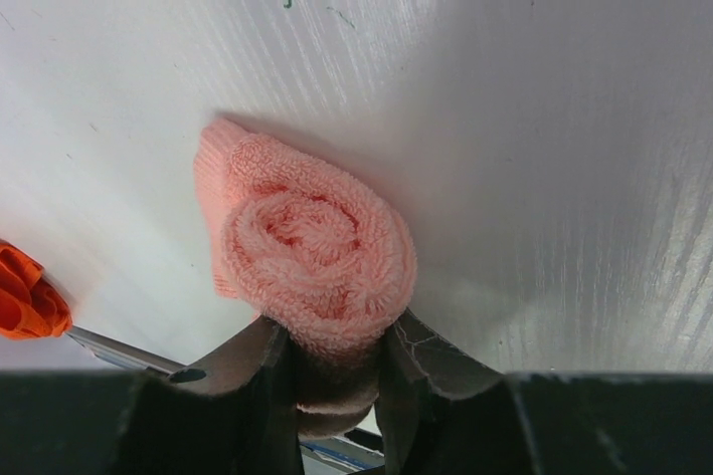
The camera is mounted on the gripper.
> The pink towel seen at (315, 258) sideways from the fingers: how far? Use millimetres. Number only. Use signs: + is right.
-6
